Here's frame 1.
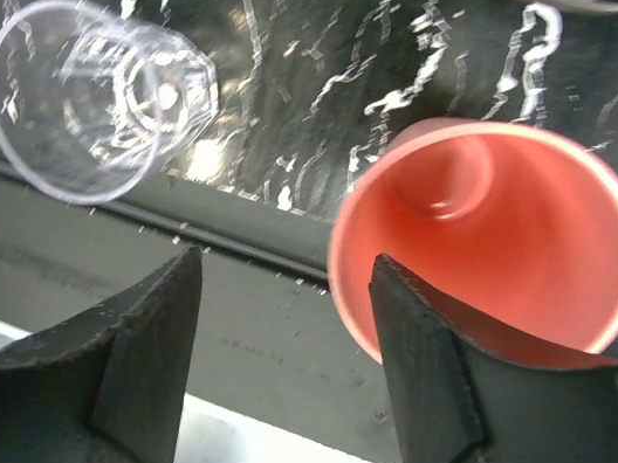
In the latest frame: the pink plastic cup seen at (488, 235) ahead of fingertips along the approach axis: 5 centimeters
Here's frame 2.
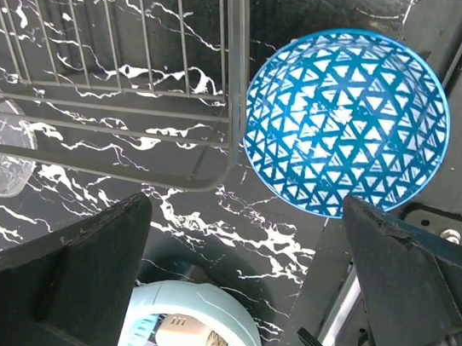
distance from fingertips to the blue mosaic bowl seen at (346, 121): 11 centimeters
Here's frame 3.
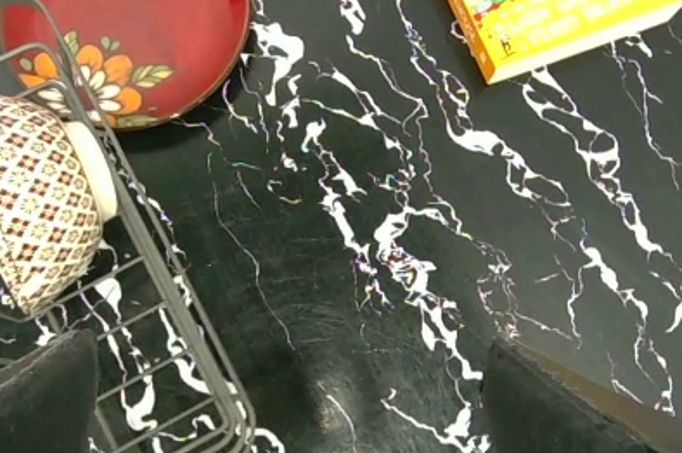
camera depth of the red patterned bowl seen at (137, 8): 43 centimeters
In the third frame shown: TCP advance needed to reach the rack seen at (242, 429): 10 centimeters
